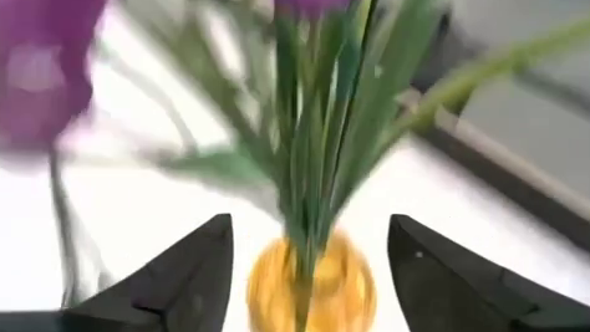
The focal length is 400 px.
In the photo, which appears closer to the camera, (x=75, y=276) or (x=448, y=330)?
(x=448, y=330)

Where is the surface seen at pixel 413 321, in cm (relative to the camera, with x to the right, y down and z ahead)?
(2.6, 3.4, 9.0)

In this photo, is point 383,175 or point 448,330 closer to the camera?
point 448,330

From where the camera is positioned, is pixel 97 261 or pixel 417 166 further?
pixel 417 166

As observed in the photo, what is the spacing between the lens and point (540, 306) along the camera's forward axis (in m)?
0.06

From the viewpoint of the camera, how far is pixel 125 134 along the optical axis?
348 millimetres

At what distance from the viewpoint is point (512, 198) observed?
325 millimetres

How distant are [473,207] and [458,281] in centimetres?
27.1

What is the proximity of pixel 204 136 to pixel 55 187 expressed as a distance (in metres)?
0.13

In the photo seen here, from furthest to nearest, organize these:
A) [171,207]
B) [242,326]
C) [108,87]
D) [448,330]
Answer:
[108,87] > [171,207] > [242,326] > [448,330]

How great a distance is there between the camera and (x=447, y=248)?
84 mm

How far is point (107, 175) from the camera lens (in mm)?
325

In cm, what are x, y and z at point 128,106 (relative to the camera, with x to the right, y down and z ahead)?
(-15.6, -5.6, 36.8)

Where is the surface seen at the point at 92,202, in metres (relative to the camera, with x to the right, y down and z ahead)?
(-0.161, 0.029, 0.310)

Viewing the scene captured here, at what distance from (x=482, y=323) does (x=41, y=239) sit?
31.7cm

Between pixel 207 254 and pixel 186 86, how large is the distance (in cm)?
33.2

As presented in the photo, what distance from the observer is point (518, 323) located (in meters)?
0.06

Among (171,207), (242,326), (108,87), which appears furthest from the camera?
(108,87)

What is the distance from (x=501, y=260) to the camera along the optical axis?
0.30 m

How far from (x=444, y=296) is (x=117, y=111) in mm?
353

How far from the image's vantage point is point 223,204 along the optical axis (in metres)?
0.31

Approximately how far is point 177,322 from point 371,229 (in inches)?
10.13

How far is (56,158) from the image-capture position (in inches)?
13.07
